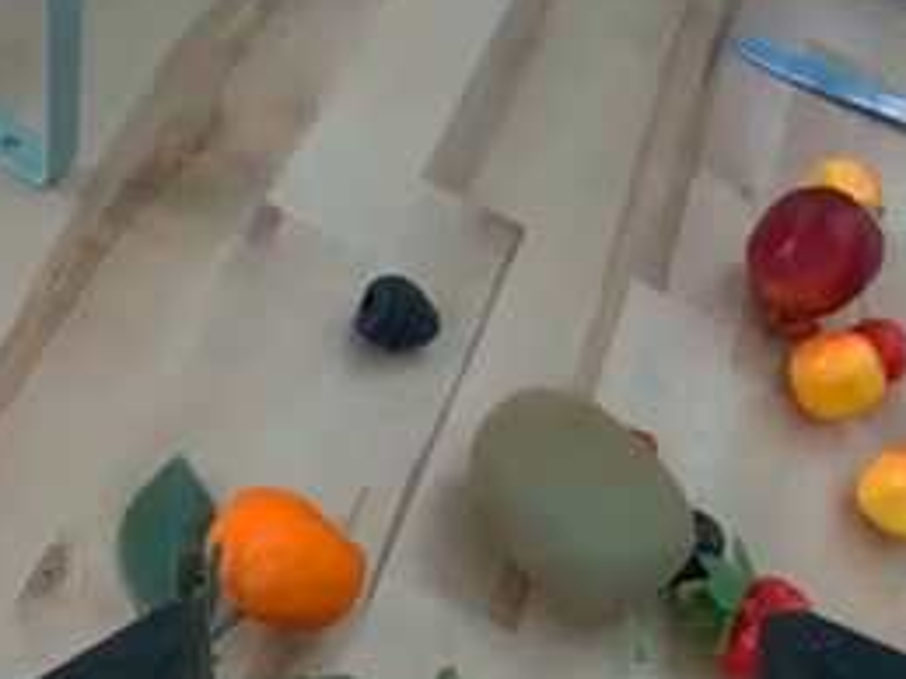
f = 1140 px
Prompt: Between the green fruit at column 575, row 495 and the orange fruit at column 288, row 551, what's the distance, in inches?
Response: approx 3.4 in

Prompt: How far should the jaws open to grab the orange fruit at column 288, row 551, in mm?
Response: Best guess: 41 mm.

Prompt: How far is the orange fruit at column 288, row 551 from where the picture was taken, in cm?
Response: It's roughly 28.7 cm from the lens.

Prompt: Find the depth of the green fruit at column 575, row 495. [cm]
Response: About 32.0 cm from the camera.

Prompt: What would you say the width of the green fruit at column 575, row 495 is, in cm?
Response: Somewhere near 7.1 cm.

